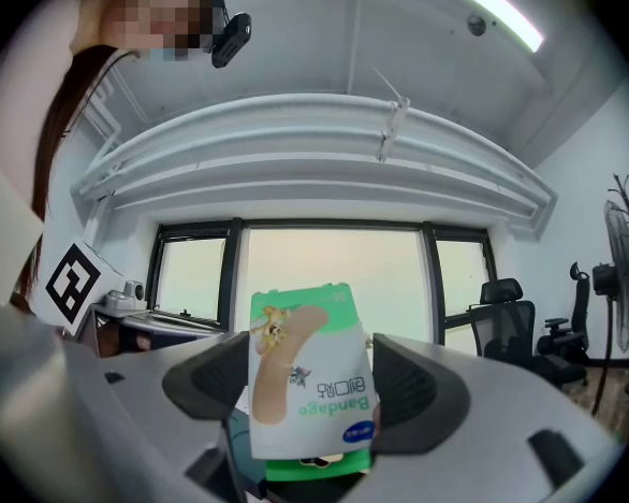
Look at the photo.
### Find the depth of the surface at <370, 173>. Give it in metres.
1.13m

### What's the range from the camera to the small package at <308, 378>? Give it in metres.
0.07m

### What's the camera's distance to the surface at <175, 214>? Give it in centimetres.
117cm

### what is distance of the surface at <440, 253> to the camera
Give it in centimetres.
133cm

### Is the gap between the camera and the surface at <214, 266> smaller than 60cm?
no

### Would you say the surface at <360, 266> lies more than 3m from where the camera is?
no

